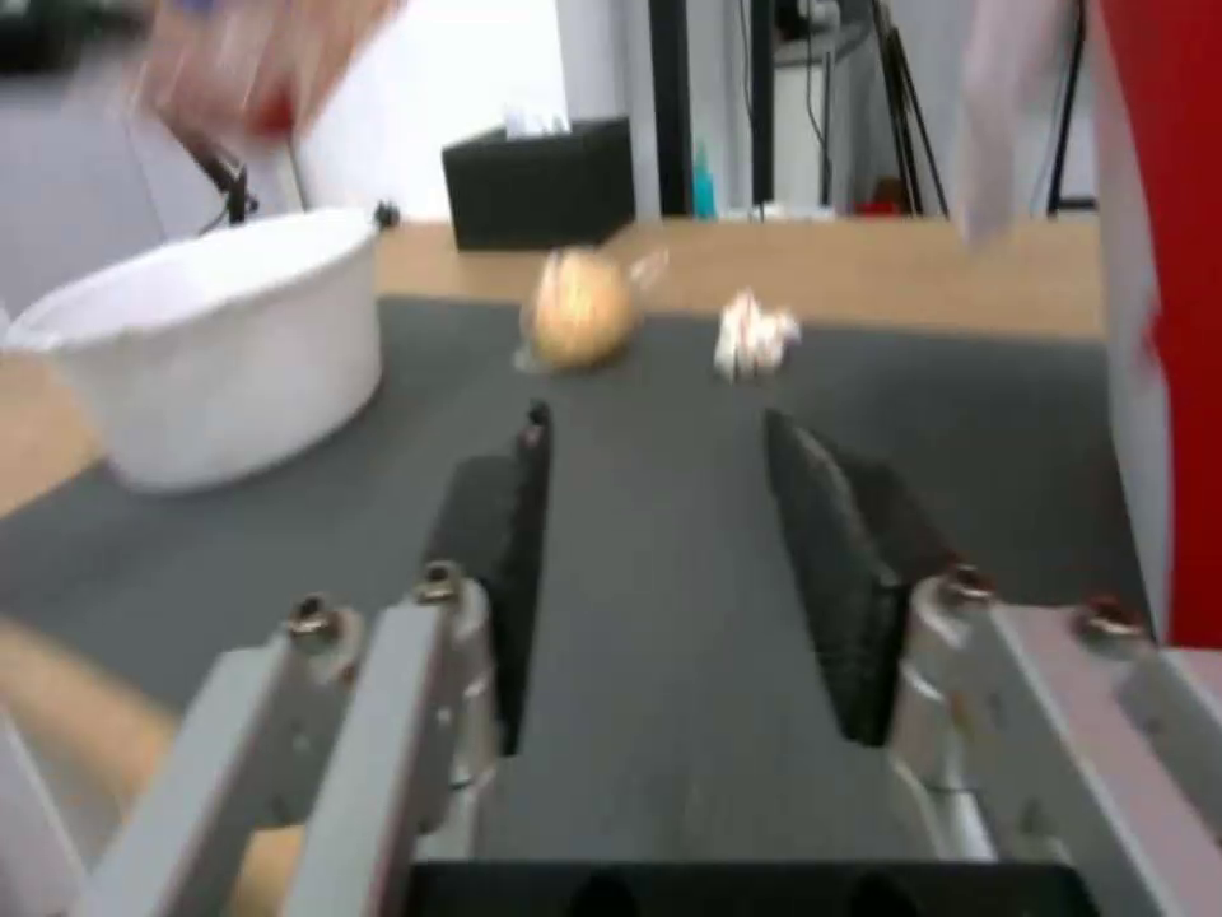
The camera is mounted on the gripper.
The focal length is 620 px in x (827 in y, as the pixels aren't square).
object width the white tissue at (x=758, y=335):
0.047 m.
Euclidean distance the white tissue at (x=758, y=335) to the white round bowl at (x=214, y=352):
0.346 m.
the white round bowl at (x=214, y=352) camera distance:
0.372 m.
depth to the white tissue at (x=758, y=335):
0.428 m.
